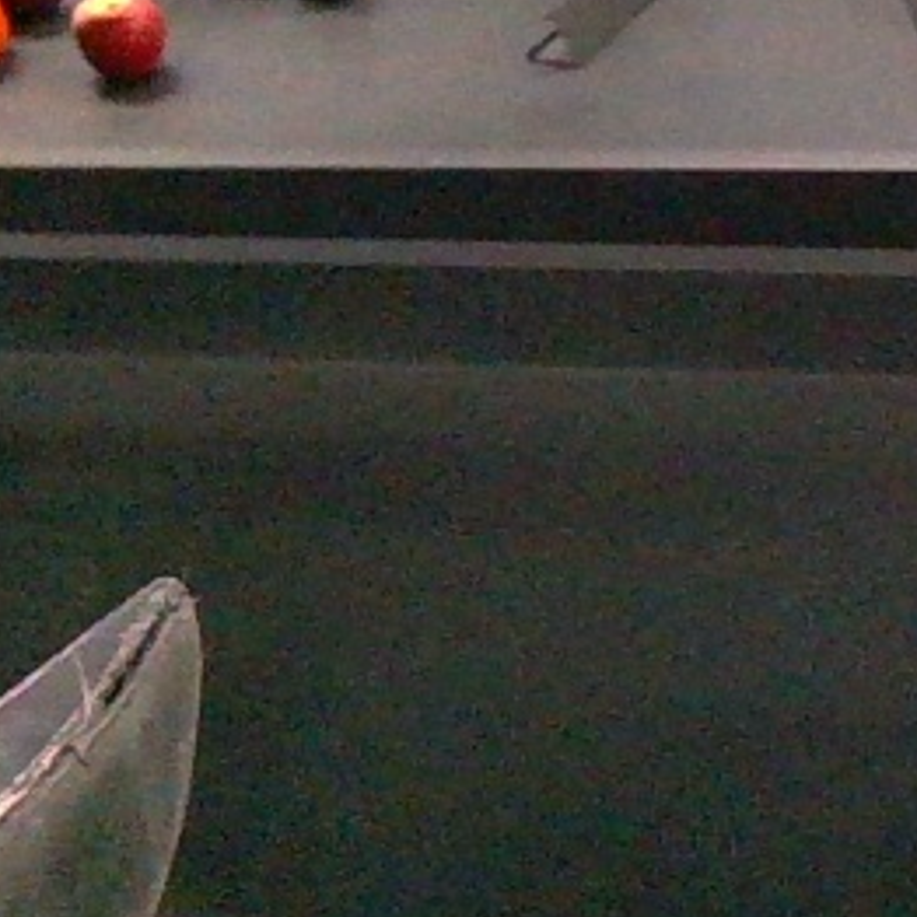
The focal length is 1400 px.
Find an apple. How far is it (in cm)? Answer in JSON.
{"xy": [120, 29], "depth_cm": 115.3}
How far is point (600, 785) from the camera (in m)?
0.578
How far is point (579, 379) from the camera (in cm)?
81.7
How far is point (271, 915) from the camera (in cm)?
53.0
